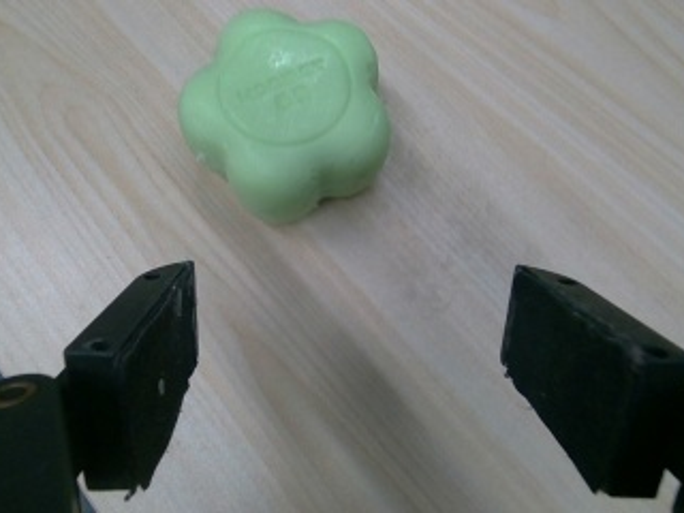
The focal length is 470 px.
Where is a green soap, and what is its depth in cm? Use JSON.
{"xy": [285, 125], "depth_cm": 13.1}
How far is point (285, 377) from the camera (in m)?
0.15
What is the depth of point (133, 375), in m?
0.07
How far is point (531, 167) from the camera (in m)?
0.17
